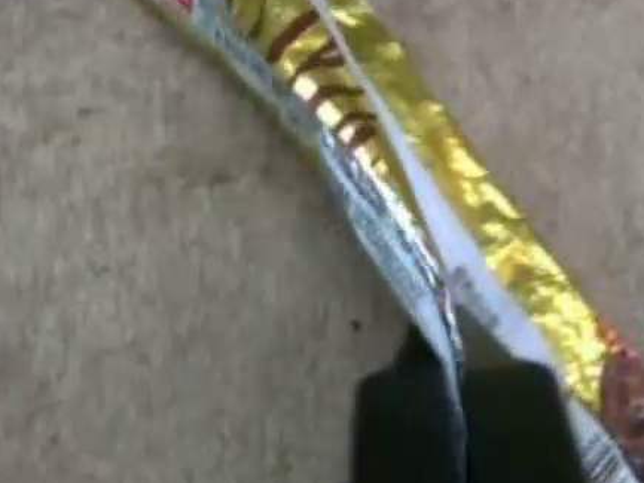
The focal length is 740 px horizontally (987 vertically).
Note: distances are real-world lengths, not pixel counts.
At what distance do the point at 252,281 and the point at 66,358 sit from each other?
1.37 inches

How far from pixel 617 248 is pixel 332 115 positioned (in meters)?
0.064

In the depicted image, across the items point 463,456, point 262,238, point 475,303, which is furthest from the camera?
point 262,238

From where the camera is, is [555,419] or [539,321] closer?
[555,419]

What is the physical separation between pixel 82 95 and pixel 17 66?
16 mm

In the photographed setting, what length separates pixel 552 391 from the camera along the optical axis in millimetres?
106

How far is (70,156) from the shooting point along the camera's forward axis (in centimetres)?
15.6

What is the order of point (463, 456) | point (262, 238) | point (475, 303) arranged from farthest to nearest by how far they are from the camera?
point (262, 238) > point (475, 303) > point (463, 456)

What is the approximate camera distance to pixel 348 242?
0.150 m

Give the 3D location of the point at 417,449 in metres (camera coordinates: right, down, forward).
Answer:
(0.013, 0.022, 0.100)

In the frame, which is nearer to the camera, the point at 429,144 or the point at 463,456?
the point at 463,456

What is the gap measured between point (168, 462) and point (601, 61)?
0.120 metres

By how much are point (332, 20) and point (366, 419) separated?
0.204 ft

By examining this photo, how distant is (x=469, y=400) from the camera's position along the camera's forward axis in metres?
0.106

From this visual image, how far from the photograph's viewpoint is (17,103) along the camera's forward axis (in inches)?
6.37

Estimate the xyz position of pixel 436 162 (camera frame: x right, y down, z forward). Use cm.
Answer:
(2.3, -1.1, 14.2)

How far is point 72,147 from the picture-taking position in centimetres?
15.6

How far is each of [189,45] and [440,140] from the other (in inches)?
2.40

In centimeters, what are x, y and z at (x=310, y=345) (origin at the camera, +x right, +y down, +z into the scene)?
(-0.2, 1.5, 13.9)

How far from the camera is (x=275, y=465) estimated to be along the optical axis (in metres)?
0.128

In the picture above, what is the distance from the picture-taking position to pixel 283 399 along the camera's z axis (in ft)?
0.439

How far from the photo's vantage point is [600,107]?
6.49 inches

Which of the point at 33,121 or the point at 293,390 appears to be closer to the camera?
the point at 293,390
